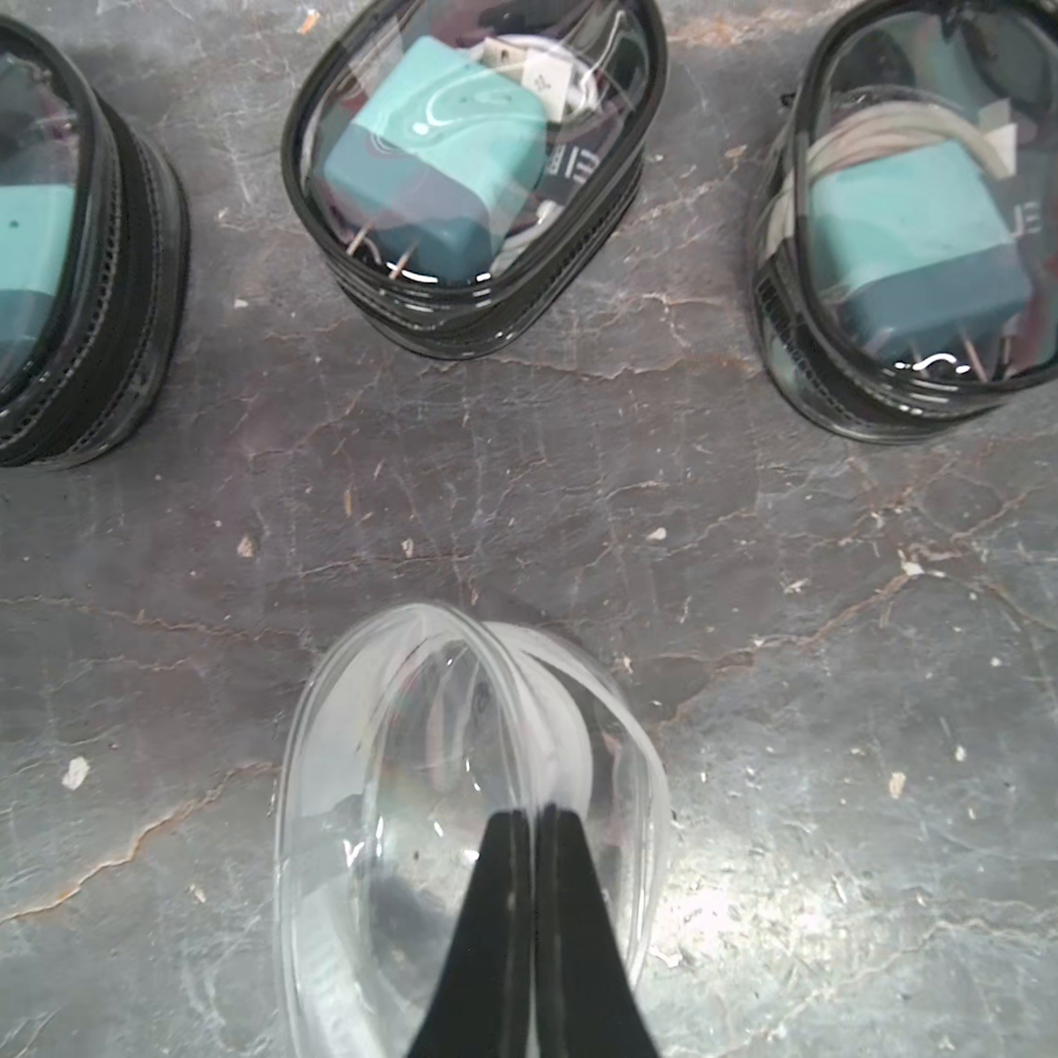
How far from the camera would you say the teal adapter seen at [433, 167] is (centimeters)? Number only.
14.4
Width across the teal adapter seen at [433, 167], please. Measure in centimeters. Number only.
4.5
